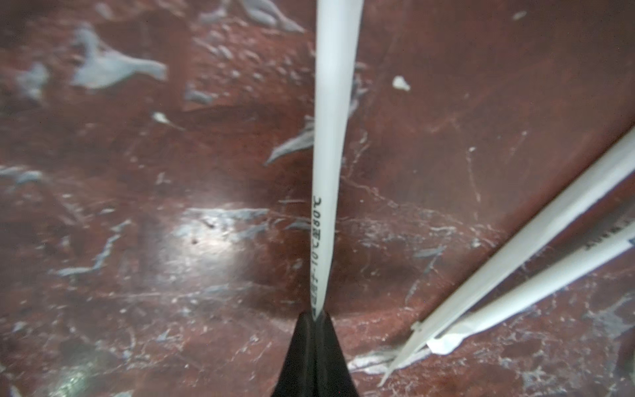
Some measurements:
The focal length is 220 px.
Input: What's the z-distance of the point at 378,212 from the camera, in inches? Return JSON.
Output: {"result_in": 3.3}
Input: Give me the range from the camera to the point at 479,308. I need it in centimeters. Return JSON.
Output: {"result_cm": 10.4}
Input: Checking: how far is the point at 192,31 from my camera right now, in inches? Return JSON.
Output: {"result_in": 2.4}
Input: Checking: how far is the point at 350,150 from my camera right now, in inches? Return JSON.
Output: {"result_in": 3.0}
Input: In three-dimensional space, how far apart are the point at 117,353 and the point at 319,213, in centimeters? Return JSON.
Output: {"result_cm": 10.9}
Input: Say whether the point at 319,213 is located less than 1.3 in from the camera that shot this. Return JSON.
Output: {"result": false}
